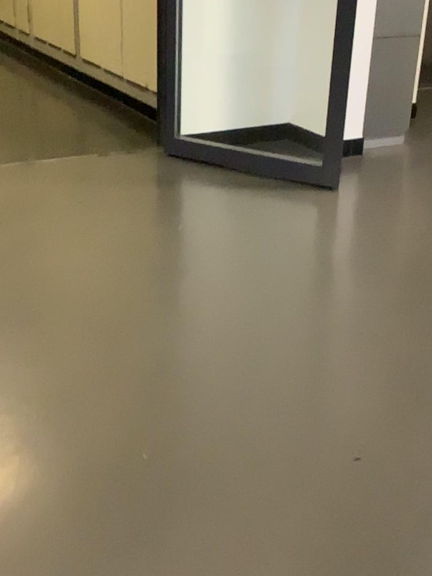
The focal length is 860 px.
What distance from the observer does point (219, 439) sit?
2.09 metres

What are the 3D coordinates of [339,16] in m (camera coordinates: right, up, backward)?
(0.61, 1.33, -4.21)

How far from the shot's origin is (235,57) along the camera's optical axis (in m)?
4.46

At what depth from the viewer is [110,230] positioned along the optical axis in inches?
133

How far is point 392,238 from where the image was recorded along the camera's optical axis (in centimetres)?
336

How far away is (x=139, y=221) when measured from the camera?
3468 mm

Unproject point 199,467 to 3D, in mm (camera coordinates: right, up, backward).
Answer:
(-38, -415, -1988)

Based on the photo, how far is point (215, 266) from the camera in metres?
3.06

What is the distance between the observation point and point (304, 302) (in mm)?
2797

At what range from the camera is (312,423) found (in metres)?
2.17

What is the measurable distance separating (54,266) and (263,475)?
1.35m

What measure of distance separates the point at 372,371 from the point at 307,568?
818mm

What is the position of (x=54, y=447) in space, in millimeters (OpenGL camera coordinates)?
(-382, -378, -2045)

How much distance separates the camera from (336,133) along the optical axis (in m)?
4.33

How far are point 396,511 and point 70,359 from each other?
1.03 meters
